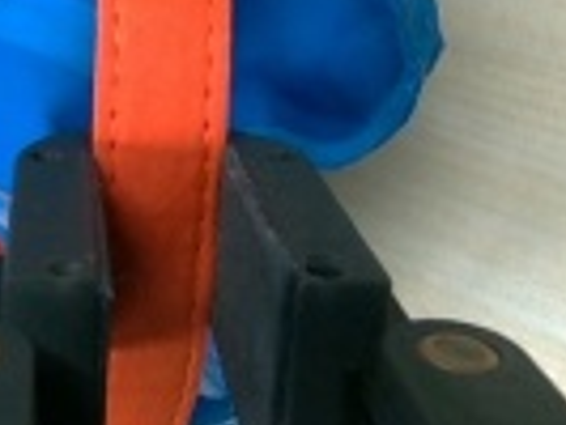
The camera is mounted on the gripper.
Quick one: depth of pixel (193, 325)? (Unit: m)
0.110 metres
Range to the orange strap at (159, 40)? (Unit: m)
0.107 metres
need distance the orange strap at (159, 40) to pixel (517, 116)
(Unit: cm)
10.6 centimetres
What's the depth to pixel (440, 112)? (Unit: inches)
7.9 inches
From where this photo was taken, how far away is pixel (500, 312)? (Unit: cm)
20.0 centimetres
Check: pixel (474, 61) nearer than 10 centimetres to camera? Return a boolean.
False
